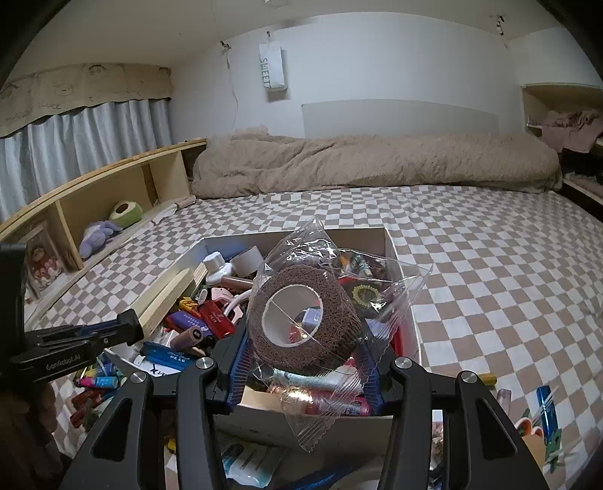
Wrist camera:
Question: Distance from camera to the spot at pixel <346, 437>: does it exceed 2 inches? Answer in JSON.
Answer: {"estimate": true}

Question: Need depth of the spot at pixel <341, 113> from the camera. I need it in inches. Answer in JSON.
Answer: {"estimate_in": 40.5}

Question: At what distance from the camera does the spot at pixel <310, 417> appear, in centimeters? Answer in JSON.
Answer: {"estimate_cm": 9.4}

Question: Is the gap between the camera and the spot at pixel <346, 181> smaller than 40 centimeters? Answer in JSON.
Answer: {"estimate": false}

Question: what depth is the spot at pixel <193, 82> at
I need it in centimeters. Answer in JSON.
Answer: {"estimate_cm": 102.5}

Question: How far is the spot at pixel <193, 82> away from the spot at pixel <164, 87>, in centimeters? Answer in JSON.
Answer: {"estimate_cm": 20.8}

